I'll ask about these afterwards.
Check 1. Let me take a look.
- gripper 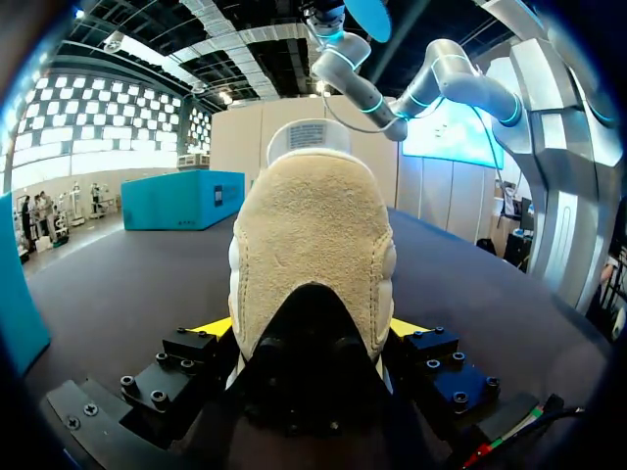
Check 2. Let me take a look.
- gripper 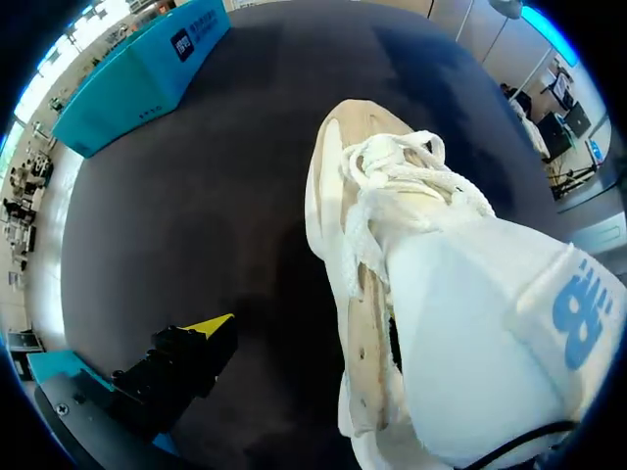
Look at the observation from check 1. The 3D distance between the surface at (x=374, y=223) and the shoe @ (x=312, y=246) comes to 2.5cm.
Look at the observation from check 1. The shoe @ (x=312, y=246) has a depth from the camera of 7.4cm.
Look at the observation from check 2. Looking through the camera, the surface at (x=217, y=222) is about 17.1cm away.
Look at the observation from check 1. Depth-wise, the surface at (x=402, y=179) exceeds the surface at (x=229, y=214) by 145.9cm.
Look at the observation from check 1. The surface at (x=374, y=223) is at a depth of 7.6cm.
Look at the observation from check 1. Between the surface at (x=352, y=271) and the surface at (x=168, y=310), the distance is 17.8cm.
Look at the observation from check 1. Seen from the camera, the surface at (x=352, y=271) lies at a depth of 7.5cm.
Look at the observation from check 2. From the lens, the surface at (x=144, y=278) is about 16.2cm away.
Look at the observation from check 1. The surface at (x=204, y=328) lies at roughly 8.5cm from the camera.
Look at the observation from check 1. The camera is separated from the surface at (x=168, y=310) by 15.3cm.
